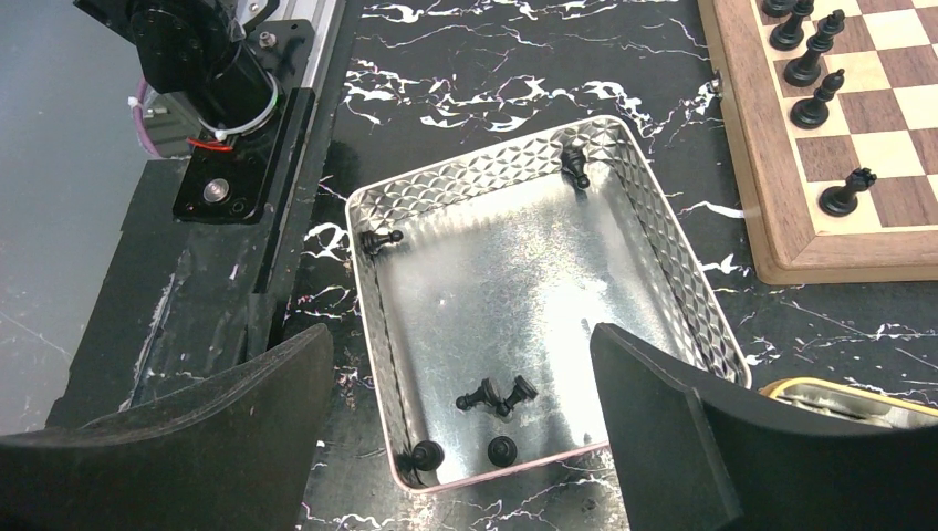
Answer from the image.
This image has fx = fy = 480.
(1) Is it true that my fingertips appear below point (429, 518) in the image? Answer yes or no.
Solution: No.
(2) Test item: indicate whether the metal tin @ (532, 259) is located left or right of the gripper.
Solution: Right for the metal tin @ (532, 259).
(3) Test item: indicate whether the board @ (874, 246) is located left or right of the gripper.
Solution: Right for the board @ (874, 246).
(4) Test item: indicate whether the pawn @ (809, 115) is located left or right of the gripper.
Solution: Right for the pawn @ (809, 115).
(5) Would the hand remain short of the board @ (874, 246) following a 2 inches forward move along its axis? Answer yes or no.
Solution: Yes
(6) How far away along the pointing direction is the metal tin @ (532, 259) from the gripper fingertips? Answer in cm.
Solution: The metal tin @ (532, 259) is 11.6 centimeters ahead.
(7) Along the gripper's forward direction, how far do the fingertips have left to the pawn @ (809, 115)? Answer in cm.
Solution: Around 16.4 centimeters to go.
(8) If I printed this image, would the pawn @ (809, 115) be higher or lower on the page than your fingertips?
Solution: The pawn @ (809, 115) is higher in the image.
